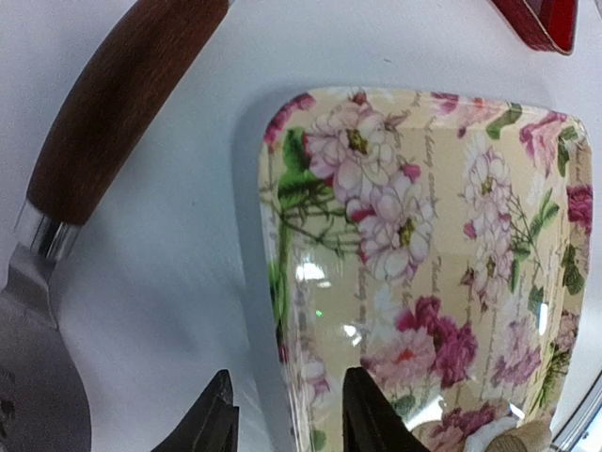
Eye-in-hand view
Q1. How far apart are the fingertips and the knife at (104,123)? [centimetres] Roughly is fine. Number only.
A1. 9

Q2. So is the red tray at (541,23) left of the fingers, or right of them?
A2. right

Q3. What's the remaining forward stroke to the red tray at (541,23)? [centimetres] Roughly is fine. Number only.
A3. 9

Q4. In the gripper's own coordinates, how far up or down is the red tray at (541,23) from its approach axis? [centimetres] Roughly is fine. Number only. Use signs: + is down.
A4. -14

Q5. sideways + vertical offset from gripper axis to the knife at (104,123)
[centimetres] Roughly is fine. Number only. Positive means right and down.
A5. [-5, -8]

